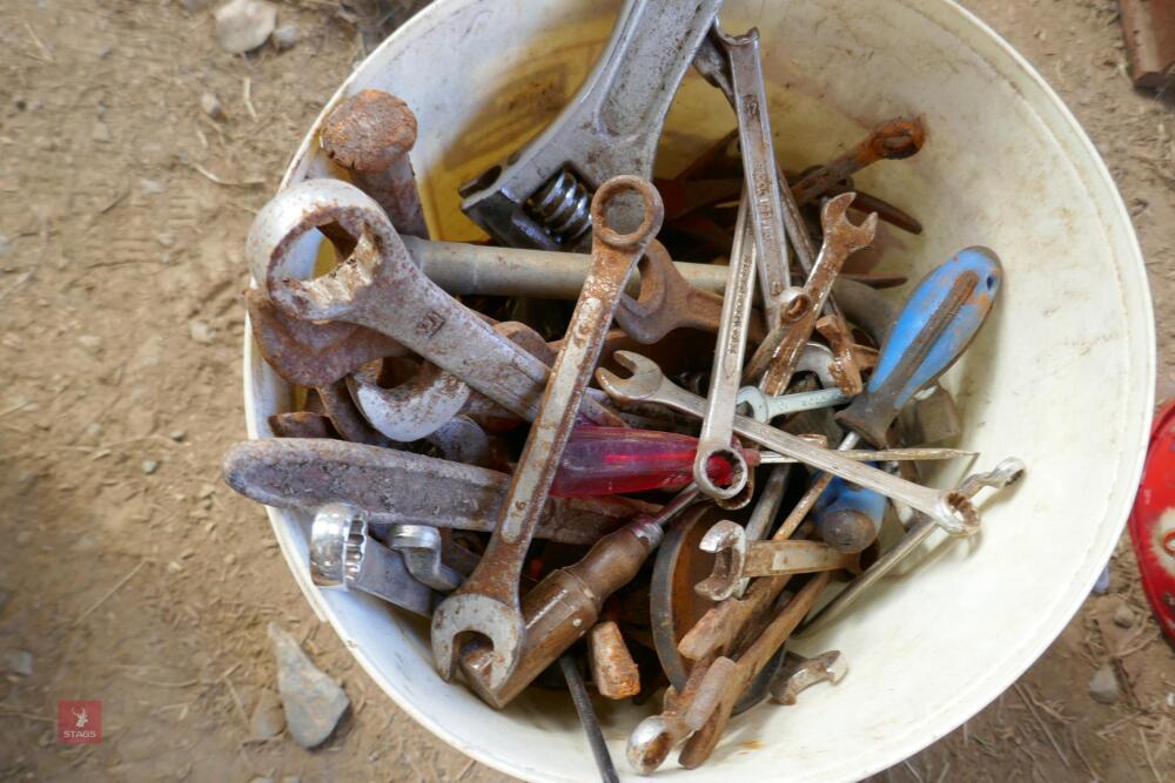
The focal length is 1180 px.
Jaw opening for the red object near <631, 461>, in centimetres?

2.4 centimetres.

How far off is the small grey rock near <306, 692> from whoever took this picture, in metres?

0.618 metres.

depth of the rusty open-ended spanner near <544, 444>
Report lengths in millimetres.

434 millimetres.

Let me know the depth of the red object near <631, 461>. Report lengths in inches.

18.1 inches.

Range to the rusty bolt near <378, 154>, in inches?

16.2 inches.

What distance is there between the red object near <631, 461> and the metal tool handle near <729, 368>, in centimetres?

6.2 centimetres.

